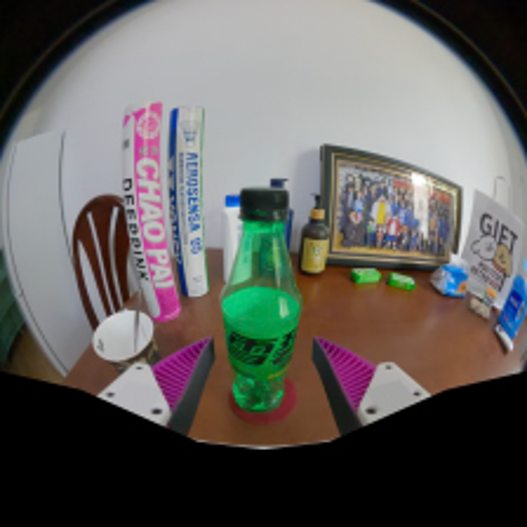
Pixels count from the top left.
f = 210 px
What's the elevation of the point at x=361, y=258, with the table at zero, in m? 0.034 m
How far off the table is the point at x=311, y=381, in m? 0.000 m
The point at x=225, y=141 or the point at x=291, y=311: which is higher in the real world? The point at x=225, y=141
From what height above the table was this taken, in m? 0.263 m
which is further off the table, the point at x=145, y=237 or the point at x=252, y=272 The point at x=252, y=272
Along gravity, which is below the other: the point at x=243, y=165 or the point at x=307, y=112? The point at x=243, y=165
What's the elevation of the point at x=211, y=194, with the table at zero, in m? 0.189 m
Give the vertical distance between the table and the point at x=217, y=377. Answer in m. 0.000 m
